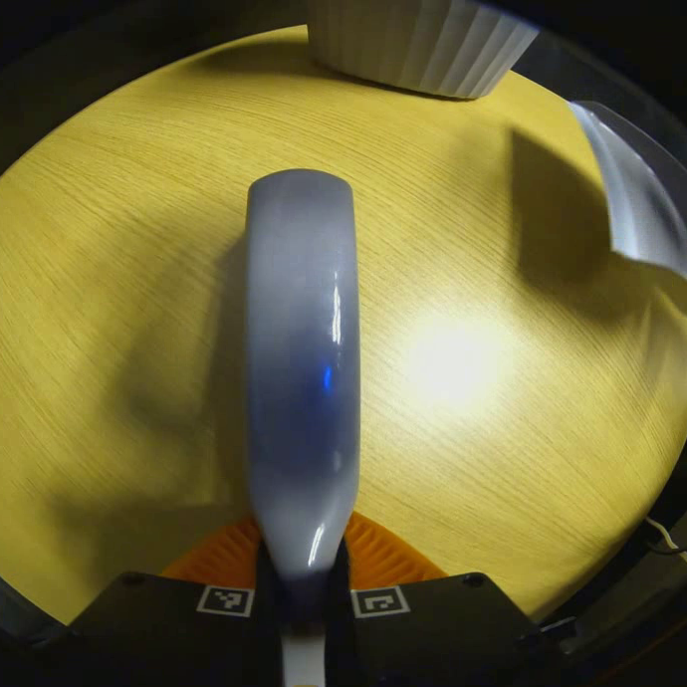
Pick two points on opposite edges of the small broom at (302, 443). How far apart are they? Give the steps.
True span ≈ 3.3 cm
Edge pixels: (247, 443), (358, 443)
Span in pixels = 358 - 247 = 111 px
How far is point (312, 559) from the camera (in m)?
0.083
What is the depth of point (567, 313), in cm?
12.0
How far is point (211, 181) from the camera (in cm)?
11.9
